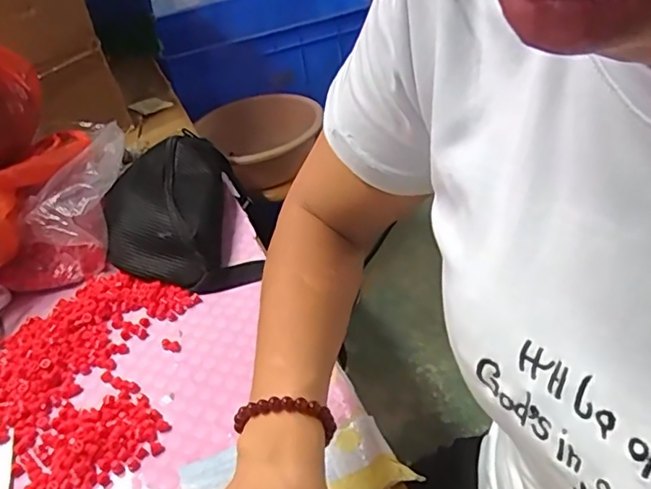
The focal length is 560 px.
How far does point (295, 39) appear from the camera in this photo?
5.275 ft

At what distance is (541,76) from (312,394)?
211mm

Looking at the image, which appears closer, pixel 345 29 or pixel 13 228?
pixel 13 228

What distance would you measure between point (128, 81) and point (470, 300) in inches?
51.95

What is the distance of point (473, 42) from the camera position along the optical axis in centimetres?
22.9

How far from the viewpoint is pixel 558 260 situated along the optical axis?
0.643 ft

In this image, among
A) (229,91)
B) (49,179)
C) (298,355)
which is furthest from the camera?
(229,91)

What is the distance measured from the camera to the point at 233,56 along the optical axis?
1.56 m

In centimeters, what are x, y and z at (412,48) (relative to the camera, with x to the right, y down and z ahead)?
(4.0, -9.0, 26.0)

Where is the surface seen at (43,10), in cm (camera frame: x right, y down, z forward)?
(-46.0, -38.2, 87.5)

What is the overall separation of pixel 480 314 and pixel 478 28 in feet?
0.37

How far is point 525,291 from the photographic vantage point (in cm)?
20.7

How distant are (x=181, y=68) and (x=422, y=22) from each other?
1377mm

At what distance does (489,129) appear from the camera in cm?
22.7

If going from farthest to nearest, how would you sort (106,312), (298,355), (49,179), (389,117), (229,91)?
(229,91) > (49,179) > (106,312) > (298,355) > (389,117)

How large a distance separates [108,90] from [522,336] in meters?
0.90

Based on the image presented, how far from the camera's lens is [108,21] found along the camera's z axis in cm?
132.4

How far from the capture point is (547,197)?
0.652 ft

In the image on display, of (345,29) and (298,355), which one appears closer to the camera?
(298,355)

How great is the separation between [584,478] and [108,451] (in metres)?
0.37

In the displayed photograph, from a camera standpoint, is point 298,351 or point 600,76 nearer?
point 600,76

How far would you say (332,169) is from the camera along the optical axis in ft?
1.33

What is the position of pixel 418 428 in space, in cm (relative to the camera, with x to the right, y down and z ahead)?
(20.8, 41.4, 127.3)
